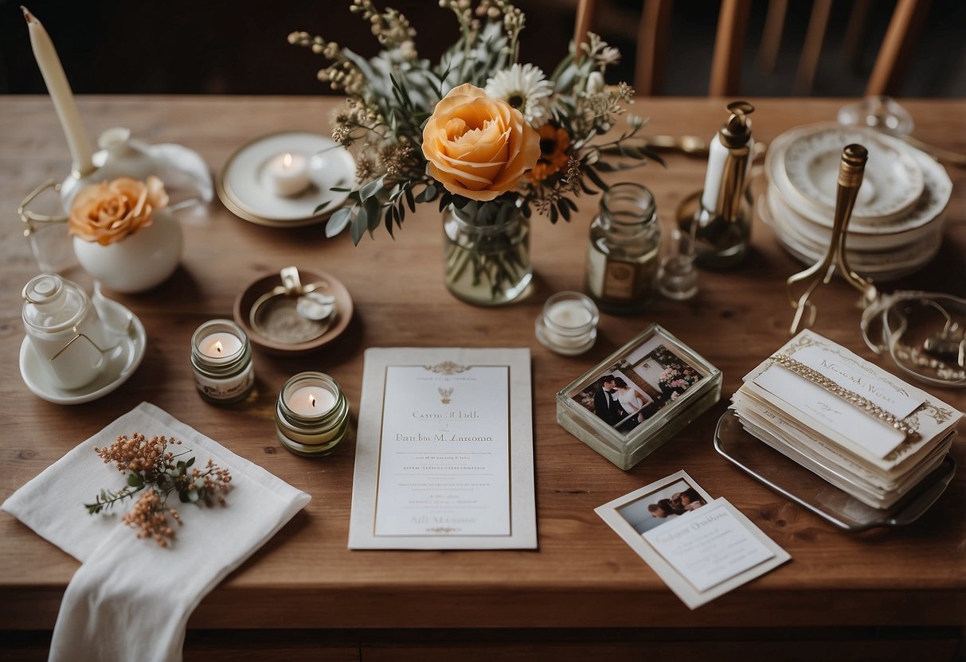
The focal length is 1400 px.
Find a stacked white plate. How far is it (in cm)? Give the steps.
Location: (878, 205)
Edge pixels: (766, 171), (942, 227)
Apparent size = sqrt((942 - 766)^2 + (227 - 171)^2) = 185 px
Actual size: about 17.3 cm
Depth = focal length * actual size / apparent size = 1400 * 17.3 / 185 = 130.9 cm
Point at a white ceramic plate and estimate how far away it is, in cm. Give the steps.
Location: (856, 261)
Edge pixels: (765, 223), (928, 262)
Apparent size = sqrt((928 - 765)^2 + (262 - 223)^2) = 168 px
Actual size: about 15.5 cm
Depth = focal length * actual size / apparent size = 1400 * 15.5 / 168 = 129.2 cm
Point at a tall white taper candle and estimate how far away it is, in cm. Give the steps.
Location: (61, 95)
Edge pixels: (24, 7), (87, 173)
Apparent size = sqrt((87 - 24)^2 + (173 - 7)^2) = 178 px
Actual size: about 16.2 cm
Depth = focal length * actual size / apparent size = 1400 * 16.2 / 178 = 127.4 cm
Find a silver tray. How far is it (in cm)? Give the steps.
Location: (817, 486)
Edge pixels: (715, 448), (928, 509)
Apparent size = sqrt((928 - 715)^2 + (509 - 448)^2) = 222 px
Actual size: about 18.2 cm
Depth = focal length * actual size / apparent size = 1400 * 18.2 / 222 = 114.8 cm
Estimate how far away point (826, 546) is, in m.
1.126
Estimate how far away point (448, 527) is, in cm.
113.6
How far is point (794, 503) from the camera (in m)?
1.152
